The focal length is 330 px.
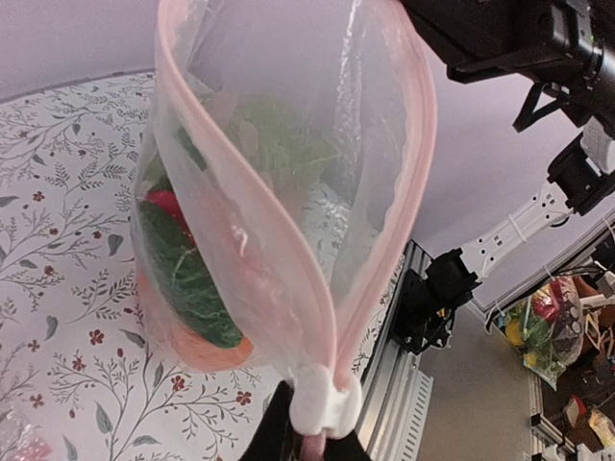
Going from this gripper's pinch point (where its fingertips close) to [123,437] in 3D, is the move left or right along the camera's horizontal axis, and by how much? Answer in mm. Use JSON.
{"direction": "left", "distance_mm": 166}

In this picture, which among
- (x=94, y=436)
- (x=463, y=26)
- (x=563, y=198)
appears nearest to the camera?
(x=463, y=26)

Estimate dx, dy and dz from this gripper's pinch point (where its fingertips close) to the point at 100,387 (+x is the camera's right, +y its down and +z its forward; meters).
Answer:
(-0.194, 0.101, 0.150)

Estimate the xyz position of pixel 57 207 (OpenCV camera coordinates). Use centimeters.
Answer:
(-30.8, -2.3, 32.8)

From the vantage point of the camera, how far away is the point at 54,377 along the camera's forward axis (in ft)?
0.73

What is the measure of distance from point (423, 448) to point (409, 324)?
8.44 inches

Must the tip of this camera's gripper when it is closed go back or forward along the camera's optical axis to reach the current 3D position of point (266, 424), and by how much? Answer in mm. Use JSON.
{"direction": "back", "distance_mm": 25}

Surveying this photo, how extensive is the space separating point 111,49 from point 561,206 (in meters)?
0.85

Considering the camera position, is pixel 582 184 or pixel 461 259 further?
pixel 461 259

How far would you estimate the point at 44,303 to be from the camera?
0.26 meters

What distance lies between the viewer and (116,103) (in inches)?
19.99

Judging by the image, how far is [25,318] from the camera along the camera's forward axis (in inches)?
9.25

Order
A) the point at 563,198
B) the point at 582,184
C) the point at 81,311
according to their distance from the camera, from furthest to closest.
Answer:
the point at 563,198 > the point at 582,184 > the point at 81,311

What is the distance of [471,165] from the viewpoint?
627 mm

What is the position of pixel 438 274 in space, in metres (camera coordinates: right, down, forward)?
(0.218, 0.078, 0.500)

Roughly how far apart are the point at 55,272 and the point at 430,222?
0.72 metres

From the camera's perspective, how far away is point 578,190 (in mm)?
351

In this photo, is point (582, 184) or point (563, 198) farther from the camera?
point (563, 198)

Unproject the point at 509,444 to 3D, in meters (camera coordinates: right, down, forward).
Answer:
(0.413, 0.438, 0.468)

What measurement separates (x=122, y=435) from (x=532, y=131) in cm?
80.5

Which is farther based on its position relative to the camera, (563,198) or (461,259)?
(461,259)

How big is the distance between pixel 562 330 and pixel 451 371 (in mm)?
356

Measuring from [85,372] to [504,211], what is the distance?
2.572 feet

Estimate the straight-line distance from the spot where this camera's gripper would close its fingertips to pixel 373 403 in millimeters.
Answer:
371

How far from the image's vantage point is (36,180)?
329mm

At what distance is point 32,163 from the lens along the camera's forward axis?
0.34 m

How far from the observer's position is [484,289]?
2.378 ft
